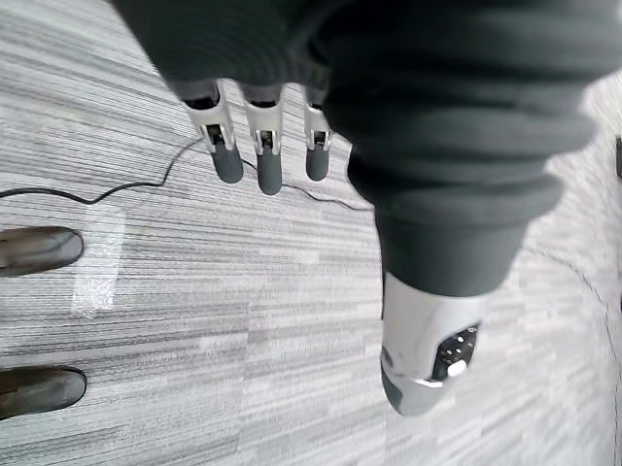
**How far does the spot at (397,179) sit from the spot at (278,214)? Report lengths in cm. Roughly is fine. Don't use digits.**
sixty-four centimetres

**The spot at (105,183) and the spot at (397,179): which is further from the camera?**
the spot at (105,183)

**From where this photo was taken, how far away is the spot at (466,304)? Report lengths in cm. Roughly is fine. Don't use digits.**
eight centimetres

